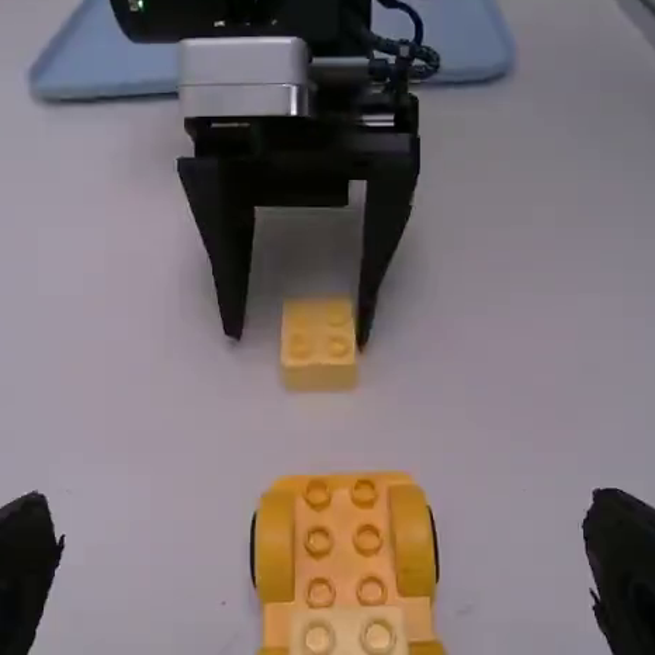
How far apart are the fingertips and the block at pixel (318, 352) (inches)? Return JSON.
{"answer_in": 5.5}
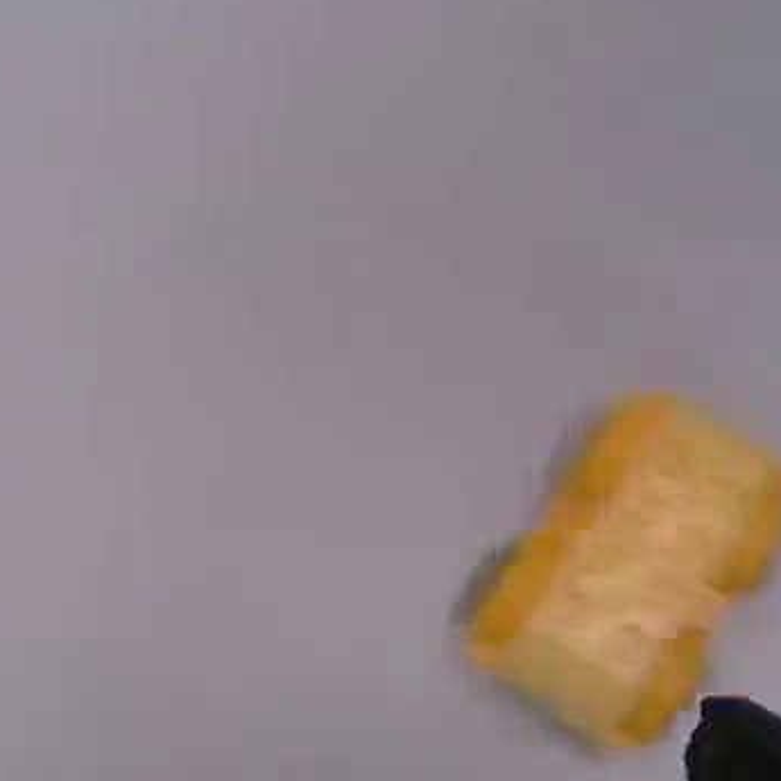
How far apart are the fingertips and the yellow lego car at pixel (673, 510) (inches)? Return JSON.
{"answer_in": 6.9}
